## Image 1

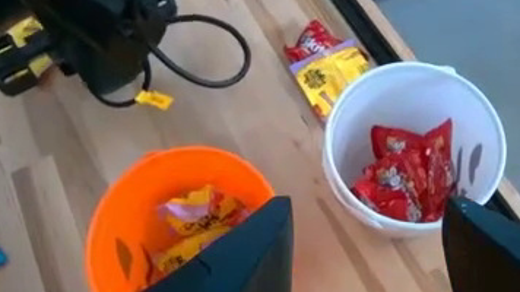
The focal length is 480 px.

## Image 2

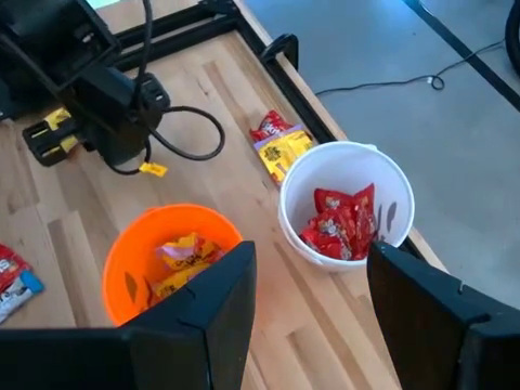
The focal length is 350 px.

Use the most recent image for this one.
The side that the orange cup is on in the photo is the left.
